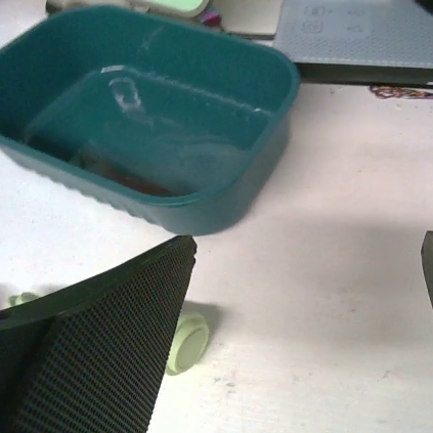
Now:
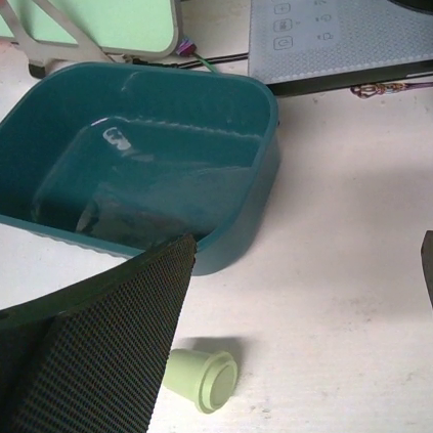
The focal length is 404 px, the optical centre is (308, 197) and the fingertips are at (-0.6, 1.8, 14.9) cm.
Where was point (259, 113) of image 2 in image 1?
[277, 89]
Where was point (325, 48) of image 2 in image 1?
[352, 40]
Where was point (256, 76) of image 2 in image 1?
[282, 52]
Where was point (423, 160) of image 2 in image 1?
[430, 167]
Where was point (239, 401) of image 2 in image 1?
[203, 370]
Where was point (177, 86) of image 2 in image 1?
[201, 48]
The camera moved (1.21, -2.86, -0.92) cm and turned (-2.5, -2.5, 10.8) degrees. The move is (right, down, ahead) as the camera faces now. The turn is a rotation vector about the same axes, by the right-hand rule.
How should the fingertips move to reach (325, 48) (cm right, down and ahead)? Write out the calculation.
Match in image 1: (352, 40)
Lens distortion: small
Without the rotation = (352, 40) rotated by (2.5, 2.5, -10.8) degrees = (338, 11)
Disparity in y = 11 − 48 = -37 px
Pixels from centre = 11 − 197 = -186 px
Depth = (focal length × move down − pixels from centre × move ahead) ÷ disparity = (404 × (-2.86) − (-186) × (-0.92)) ÷ (-37) = (-1155.44 − 171.12) ÷ (-37) = -1326.56 ÷ (-37) = 35.9 cm
Right of the camera = (x − centre x) × depth ÷ focal length = (325 − 308) × 35.9 ÷ 404 = 1.5 cm
Down from the camera = (y − centre y) × depth ÷ focal length = (48 − 197) × 35.9 ÷ 404 = -13.2 cm
Offset = (right, down, depth) − fingertips = (1.5, -13.2, 35.9) − (-0.6, 1.8, 14.9) = (2.1, -15.0, 21.0) cm
Is that point where the fingertips would close? no
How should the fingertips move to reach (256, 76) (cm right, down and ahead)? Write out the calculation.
Match in image 1: (282, 52)
Lens distortion: small
Without the rotation = (282, 52) rotated by (2.5, 2.5, -10.8) degrees = (271, 38)
Disparity in y = 38 − 76 = -38 px
Pixels from centre = 38 − 197 = -159 px
Depth = (focal length × move down − pixels from centre × move ahead) ÷ disparity = (404 × (-2.86) − (-159) × (-0.92)) ÷ (-38) = (-1155.44 − 146.28) ÷ (-38) = -1301.72 ÷ (-38) = 34.3 cm
Right of the camera = (x − centre x) × depth ÷ focal length = (256 − 308) × 34.3 ÷ 404 = -4.4 cm
Down from the camera = (y − centre y) × depth ÷ focal length = (76 − 197) × 34.3 ÷ 404 = -10.3 cm
Offset = (right, down, depth) − fingertips = (-4.4, -10.3, 34.3) − (-0.6, 1.8, 14.9) = (-3.8, -12.1, 19.4) cm
Is that point where the fingertips would close? no
